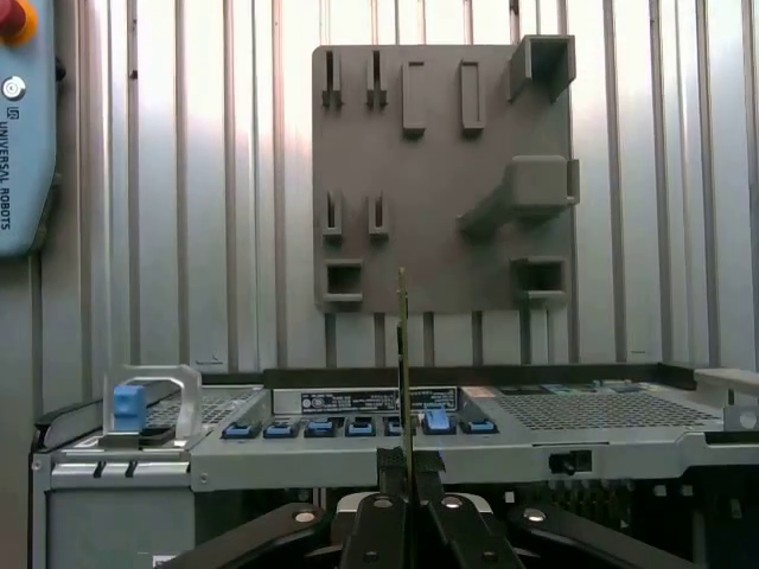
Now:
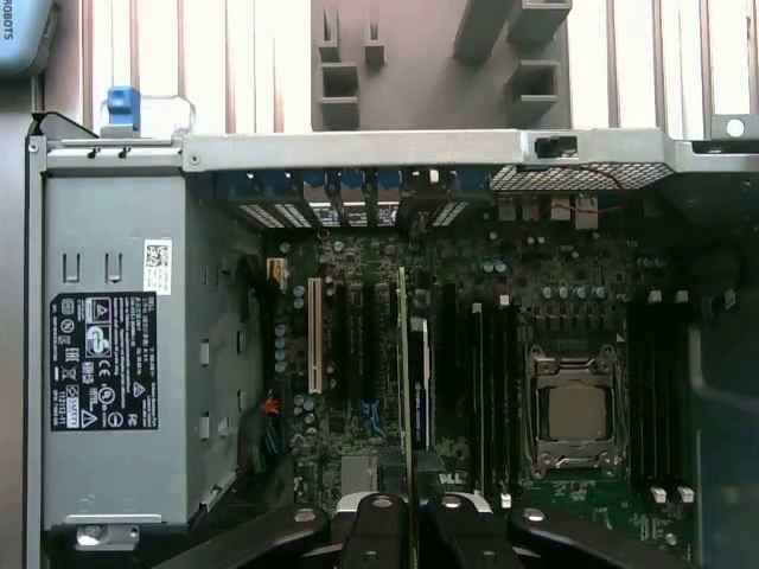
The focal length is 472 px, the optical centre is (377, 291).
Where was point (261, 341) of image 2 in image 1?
hidden
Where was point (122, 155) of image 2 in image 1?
[129, 474]
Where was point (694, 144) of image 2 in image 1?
[707, 434]
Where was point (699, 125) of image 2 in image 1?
[703, 299]
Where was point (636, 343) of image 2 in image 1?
[640, 528]
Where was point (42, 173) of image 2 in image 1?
[45, 492]
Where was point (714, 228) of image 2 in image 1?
hidden
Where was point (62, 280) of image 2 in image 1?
out of view
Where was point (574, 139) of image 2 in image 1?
[589, 454]
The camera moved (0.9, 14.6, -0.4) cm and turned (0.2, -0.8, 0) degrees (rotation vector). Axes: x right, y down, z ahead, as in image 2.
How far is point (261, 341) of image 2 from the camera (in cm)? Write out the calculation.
Match in image 1: hidden, so can't triangulate
Estimated depth ≈ 35.9 cm
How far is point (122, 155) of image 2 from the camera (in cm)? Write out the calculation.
Match in image 1: (129, 474)
Lens distortion: small
With the camera's turn undone = (129, 474) rotated by (-0.2, 0.8, 0) degrees = (137, 475)
Parallax in y = 475 - 155 = 320 px
Pixels from centre = 475 - 291 = 184 px
Depth = (focal length * move down - pixels from centre * move ahead) / parallax = (472 * 14.6 - 184 * (-0.4)) / 320 = (6891.2 - (-73.6)) / 320 = 6964.8 / 320 = 21.8 cm
